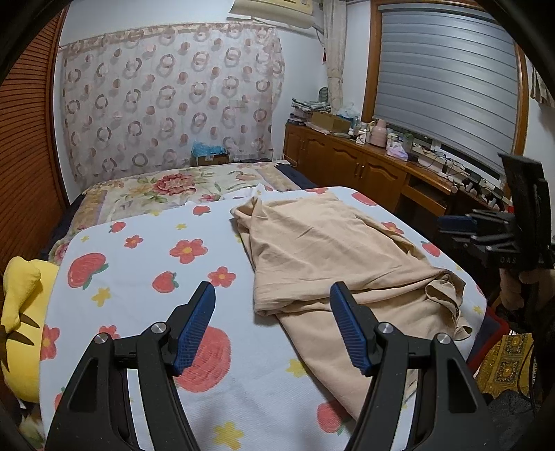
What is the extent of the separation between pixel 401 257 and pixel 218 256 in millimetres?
272

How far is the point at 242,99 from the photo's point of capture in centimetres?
174.2

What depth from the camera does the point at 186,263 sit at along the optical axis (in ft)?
0.868

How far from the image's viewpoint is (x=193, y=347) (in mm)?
78

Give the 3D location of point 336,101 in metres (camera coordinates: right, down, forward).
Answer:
(0.653, -1.323, 1.785)

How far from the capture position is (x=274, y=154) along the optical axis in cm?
224.8

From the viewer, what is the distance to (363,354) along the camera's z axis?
6.5cm

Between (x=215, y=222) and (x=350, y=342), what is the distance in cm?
30.5

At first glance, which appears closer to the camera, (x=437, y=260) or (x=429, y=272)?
(x=429, y=272)

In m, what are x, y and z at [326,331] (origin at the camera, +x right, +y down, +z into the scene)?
(0.055, 0.098, 0.197)

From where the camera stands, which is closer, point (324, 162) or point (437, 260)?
point (437, 260)

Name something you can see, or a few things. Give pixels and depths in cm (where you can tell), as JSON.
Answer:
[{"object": "beige garment", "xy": [333, 250], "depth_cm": 27.3}, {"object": "floral bedspread", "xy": [167, 187], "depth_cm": 105.5}, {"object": "yellow plush toy", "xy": [21, 305]}, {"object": "wooden cabinet", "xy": [354, 163], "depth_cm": 145.0}]

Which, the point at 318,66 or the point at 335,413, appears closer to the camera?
the point at 335,413

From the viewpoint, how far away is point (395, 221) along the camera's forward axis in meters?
0.403

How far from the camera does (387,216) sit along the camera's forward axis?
419 millimetres

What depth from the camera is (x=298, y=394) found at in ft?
0.481

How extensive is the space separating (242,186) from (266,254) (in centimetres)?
92.2

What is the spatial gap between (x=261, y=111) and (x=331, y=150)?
32.59 inches
